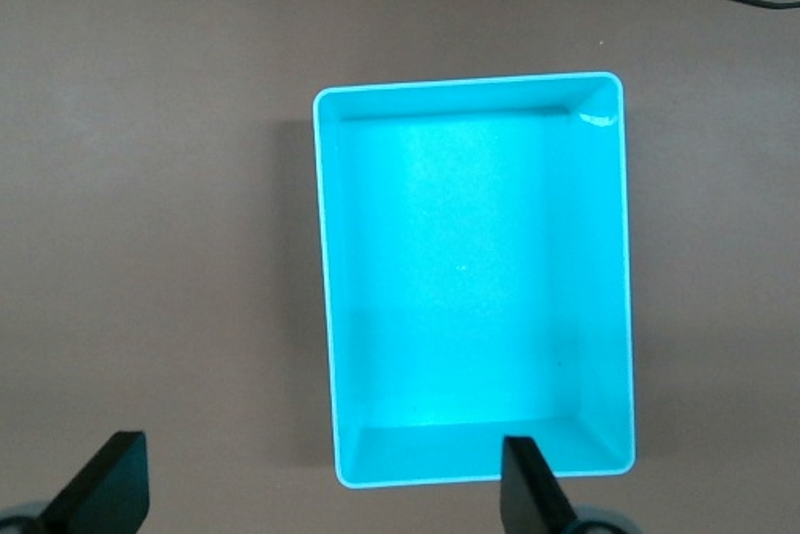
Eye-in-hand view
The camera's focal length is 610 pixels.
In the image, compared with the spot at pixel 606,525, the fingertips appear higher.
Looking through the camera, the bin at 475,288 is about 22.5 in away.
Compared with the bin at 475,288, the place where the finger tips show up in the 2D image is lower.
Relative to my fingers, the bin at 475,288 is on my right.
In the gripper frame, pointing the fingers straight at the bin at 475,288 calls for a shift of 4.5 in right and 1.7 in down.
